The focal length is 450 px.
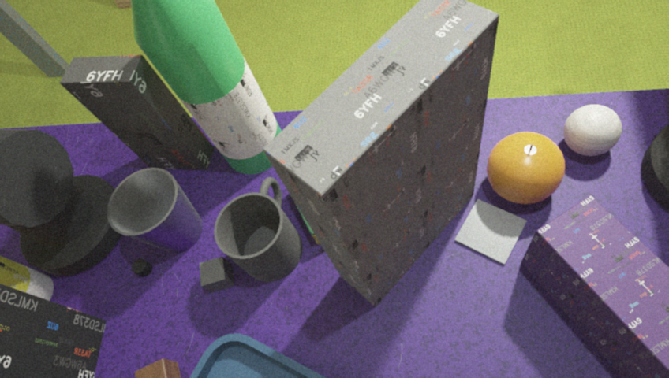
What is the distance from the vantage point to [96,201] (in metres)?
0.616

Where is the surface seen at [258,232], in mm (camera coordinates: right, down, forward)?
(-98, 56, 578)

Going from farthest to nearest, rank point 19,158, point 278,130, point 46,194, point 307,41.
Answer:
point 307,41 → point 278,130 → point 46,194 → point 19,158

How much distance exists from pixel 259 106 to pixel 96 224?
0.272m

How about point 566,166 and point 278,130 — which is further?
point 278,130

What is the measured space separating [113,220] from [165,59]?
209mm

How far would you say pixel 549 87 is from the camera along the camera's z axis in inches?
52.35

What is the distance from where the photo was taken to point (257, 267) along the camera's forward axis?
50.1cm

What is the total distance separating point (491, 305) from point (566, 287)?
81 millimetres

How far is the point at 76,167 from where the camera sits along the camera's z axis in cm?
70.3

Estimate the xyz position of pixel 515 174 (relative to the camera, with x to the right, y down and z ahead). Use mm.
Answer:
(193, -16, 479)

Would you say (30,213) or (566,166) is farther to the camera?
(566,166)

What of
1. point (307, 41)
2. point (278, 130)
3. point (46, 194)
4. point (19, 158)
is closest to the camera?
point (19, 158)

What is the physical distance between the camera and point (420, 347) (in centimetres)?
47.8

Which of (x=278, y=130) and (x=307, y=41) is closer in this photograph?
(x=278, y=130)

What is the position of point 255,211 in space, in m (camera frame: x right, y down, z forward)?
(-0.096, 0.027, 0.546)

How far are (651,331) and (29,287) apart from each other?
2.203ft

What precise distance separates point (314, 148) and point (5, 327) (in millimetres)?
367

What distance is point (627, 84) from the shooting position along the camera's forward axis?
1283 mm

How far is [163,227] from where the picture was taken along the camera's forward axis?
517 mm

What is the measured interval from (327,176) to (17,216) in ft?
1.295

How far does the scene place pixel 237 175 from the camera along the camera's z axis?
63.3 centimetres

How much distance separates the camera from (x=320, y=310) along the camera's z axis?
0.518 meters
